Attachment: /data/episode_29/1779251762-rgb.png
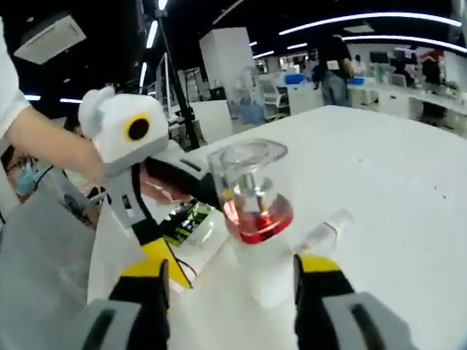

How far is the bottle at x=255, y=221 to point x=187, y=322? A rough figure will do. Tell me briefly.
Best guess: 159 mm.

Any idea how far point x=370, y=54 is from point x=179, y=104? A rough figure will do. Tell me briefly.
Just about 5071 mm.

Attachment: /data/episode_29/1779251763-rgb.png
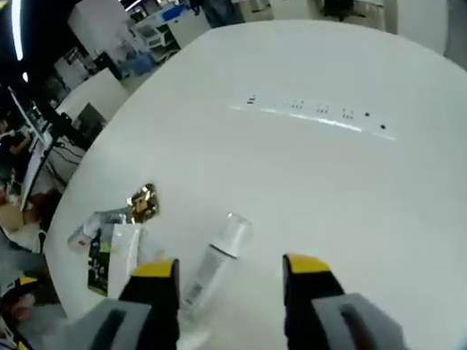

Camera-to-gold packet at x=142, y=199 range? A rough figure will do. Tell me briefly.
Maybe 274 mm.

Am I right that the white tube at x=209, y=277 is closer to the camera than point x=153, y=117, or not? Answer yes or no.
Yes.

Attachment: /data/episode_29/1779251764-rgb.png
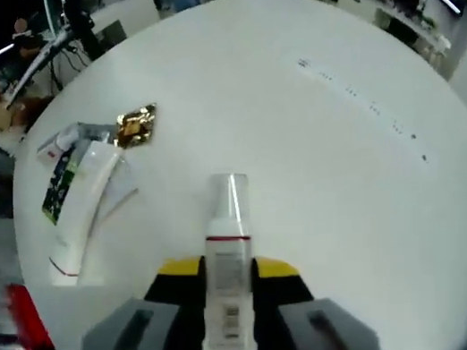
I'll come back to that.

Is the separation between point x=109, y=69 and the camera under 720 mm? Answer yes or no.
Yes.

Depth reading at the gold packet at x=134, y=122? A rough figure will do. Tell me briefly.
About 207 mm from the camera.

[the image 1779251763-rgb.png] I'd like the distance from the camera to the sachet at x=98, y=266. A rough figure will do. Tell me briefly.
233 mm from the camera.

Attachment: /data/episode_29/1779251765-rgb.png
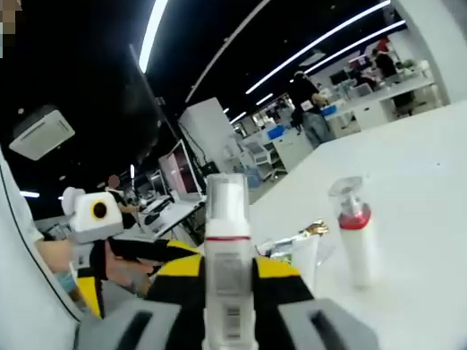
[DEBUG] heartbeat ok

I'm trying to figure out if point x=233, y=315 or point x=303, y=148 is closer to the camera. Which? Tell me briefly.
It's point x=233, y=315.

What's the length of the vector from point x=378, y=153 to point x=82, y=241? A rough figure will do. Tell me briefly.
The distance is about 824 mm.

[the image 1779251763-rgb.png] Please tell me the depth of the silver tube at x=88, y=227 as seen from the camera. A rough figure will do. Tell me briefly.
Roughly 251 mm from the viewpoint.

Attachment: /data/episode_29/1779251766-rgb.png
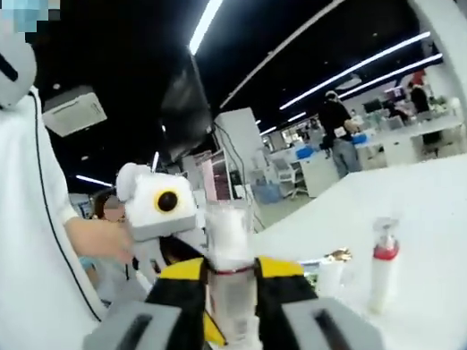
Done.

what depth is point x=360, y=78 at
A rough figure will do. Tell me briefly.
4026 mm.

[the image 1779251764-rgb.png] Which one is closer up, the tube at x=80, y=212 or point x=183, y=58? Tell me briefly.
Pretty sure it's the tube at x=80, y=212.

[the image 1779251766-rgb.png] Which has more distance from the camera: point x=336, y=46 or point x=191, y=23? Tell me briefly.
Point x=336, y=46 is the farther one.

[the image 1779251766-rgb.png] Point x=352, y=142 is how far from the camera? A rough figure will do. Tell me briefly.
2082 mm or so.

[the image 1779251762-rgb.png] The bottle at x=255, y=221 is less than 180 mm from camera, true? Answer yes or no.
Yes.

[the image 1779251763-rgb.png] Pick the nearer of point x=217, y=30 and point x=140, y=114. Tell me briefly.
I'd say point x=140, y=114.

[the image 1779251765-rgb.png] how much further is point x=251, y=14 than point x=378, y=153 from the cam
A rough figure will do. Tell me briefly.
The gap is 1529 mm.

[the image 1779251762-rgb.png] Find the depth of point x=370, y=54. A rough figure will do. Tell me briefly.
Its depth is about 2992 mm.

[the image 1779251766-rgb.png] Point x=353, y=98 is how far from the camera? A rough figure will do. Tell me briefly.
It's 4341 mm away.

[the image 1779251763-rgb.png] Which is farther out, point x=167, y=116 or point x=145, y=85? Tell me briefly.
Point x=145, y=85, by depth.

